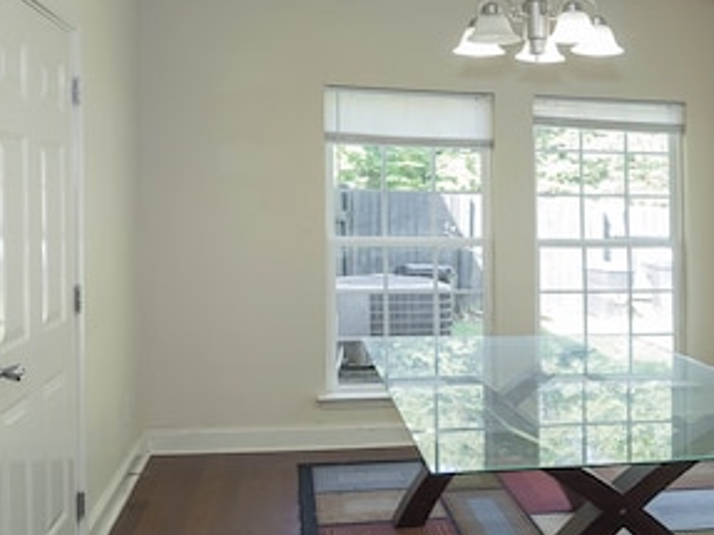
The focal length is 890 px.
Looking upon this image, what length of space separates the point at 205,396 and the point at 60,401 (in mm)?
1681

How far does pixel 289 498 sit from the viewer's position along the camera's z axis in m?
4.12

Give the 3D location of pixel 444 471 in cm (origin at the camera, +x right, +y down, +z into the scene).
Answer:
(19, 45, 194)

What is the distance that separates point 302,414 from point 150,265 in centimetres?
112

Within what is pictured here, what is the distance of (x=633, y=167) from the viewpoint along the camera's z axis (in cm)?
516

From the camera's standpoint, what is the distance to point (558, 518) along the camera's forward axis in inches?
149

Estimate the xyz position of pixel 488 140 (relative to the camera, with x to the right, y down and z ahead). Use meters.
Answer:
(0.75, -0.71, 5.01)

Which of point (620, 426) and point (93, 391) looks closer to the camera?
point (620, 426)

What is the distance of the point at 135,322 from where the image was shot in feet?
15.5

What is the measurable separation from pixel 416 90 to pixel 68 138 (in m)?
2.13

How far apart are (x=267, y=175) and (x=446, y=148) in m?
1.00

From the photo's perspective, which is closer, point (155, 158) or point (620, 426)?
point (620, 426)

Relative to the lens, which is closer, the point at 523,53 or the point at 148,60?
the point at 523,53

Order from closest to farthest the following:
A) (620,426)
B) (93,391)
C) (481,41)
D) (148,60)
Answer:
1. (620,426)
2. (481,41)
3. (93,391)
4. (148,60)

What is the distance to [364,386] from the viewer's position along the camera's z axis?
5030 millimetres

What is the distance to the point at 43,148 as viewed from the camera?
3.02 m

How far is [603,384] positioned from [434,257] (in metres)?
2.09

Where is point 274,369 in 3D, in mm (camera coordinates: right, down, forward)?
(-429, 553, 4923)

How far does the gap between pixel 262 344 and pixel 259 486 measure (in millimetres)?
861

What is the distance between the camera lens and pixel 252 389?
492 centimetres

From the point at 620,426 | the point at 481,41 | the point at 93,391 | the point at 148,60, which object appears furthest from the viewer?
the point at 148,60

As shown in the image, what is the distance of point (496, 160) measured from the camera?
499 cm

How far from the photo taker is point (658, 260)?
5190mm
